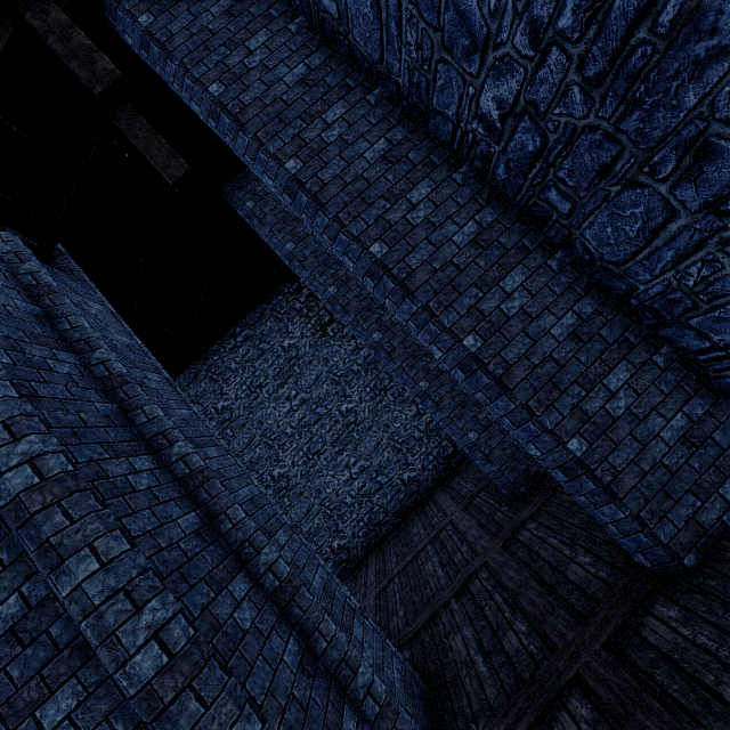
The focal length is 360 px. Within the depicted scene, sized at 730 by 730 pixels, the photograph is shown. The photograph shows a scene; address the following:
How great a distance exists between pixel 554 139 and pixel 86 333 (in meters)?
5.36

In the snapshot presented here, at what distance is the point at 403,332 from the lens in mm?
8211

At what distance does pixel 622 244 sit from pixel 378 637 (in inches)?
220

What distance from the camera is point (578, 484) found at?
12.5 ft

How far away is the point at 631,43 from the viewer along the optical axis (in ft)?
7.80

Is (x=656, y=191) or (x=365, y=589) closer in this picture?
(x=656, y=191)

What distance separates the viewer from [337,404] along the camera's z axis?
14.2 metres

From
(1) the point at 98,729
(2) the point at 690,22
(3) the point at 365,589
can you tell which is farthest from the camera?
(3) the point at 365,589

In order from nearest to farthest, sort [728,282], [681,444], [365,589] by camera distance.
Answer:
[728,282]
[681,444]
[365,589]

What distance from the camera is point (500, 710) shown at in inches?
153

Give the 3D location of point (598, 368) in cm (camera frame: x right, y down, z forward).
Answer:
(249, 4, 389)

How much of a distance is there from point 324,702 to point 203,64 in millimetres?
7136

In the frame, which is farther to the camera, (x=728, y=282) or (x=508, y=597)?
(x=508, y=597)

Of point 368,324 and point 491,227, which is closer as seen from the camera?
point 491,227

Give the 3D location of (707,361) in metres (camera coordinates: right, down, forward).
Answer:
(3.44, -0.04, 3.67)

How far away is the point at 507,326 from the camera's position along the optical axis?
400 cm

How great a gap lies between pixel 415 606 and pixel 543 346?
5.99 meters

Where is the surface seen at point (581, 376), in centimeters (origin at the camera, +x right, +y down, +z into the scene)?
(230, 13, 388)

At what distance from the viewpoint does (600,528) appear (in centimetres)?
498

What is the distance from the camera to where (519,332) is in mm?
3982

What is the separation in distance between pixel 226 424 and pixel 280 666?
12084mm

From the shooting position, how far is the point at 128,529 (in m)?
2.77

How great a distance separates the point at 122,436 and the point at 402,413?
11145 mm
